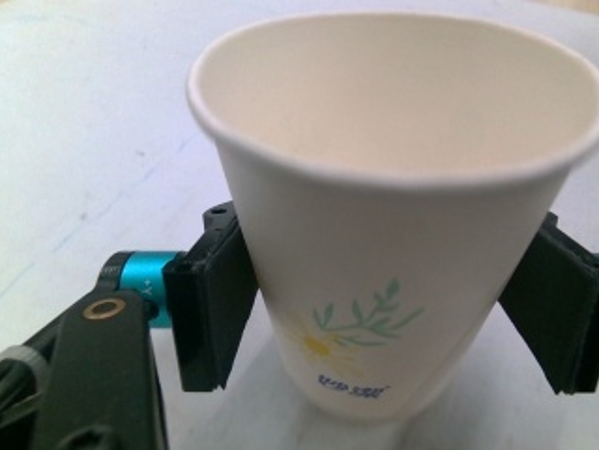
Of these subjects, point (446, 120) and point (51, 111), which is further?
point (51, 111)

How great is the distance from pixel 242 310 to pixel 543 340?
2.50 inches

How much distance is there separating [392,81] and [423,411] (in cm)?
8.8

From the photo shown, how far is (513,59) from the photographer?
0.07 m

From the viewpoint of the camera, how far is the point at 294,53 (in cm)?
8.5

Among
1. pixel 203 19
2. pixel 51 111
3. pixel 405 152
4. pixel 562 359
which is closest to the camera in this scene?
pixel 562 359

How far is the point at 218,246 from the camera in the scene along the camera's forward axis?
0.08 m

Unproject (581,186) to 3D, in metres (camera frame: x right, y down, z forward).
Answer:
(0.121, -0.016, 0.162)

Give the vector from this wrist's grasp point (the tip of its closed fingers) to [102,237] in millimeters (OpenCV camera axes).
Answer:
(-93, -3, 45)

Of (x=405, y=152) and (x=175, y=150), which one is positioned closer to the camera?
(x=405, y=152)

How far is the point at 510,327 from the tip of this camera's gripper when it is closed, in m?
0.06

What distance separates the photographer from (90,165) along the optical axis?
182 millimetres

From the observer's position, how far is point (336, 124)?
0.09 metres

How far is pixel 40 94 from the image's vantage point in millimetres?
219

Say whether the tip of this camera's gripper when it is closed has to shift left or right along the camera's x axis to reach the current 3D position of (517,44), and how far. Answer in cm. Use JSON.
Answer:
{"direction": "right", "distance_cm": 2.2}

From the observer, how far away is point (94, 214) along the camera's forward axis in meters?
0.16

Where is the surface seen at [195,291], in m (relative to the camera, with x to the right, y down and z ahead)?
(-0.018, 0.012, 0.075)

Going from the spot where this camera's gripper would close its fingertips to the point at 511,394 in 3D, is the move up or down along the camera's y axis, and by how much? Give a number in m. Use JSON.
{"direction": "down", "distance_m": 0.042}

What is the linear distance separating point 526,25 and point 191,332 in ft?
0.98

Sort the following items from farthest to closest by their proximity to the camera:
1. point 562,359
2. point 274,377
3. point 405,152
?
point 274,377 > point 405,152 > point 562,359

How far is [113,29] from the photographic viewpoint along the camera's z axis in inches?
10.41

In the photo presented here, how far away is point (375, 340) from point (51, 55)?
25.8 centimetres

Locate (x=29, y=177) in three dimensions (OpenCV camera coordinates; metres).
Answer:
(-0.111, -0.020, 0.179)

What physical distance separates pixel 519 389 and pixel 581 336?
55 millimetres

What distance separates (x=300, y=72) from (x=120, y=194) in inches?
4.43

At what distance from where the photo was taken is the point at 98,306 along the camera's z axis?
0.07m

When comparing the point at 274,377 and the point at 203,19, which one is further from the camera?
the point at 203,19
